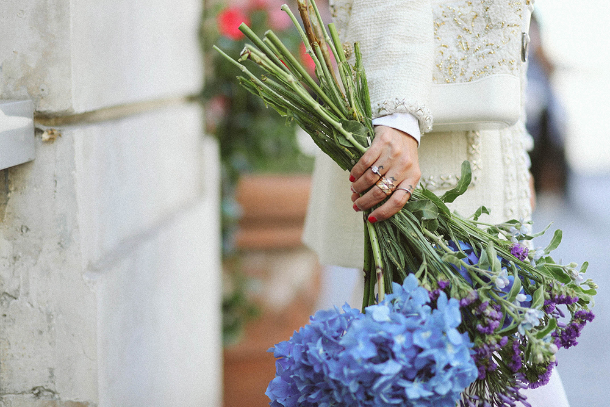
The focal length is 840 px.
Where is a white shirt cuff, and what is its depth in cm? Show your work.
Pixel: (401, 124)
Edge pixels: (373, 119), (419, 129)
Span in pixels = sqrt((419 - 373)**2 + (129 - 119)**2) = 47 px
True span ~ 7.0 cm
Distance from the camera = focal length * true span / span in pixels = 840 * 7.0 / 47 = 125.1 cm
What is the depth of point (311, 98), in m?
1.175
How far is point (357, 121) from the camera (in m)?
1.213
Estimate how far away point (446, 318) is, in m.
1.004
